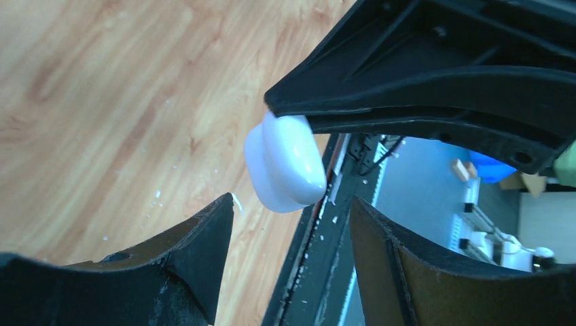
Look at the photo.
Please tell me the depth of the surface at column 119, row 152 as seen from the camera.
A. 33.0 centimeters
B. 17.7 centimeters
A. 33.0 centimeters
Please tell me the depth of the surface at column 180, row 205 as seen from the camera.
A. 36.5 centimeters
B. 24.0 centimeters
A. 36.5 centimeters
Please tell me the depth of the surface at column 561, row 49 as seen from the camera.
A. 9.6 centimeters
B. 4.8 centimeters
A. 9.6 centimeters
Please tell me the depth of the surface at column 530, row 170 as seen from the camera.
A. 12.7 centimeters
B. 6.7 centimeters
A. 12.7 centimeters
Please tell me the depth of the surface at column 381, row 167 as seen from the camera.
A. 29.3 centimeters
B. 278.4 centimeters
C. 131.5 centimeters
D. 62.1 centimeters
D. 62.1 centimeters
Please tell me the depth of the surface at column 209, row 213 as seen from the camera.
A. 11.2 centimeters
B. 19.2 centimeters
A. 11.2 centimeters
